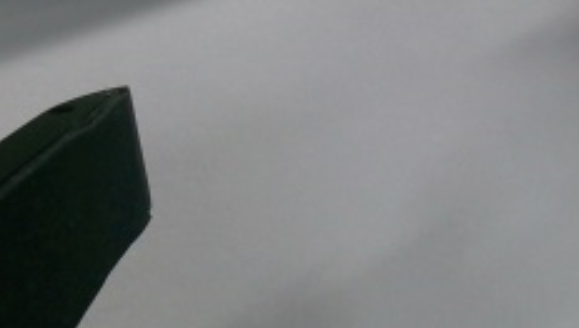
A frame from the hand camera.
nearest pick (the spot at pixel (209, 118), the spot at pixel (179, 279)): spot at pixel (179, 279)
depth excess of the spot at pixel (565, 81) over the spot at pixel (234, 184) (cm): 3.1
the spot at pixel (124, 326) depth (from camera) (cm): 14.2
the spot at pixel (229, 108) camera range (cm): 18.4
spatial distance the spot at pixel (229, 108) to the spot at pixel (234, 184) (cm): 3.0
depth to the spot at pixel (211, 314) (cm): 14.4
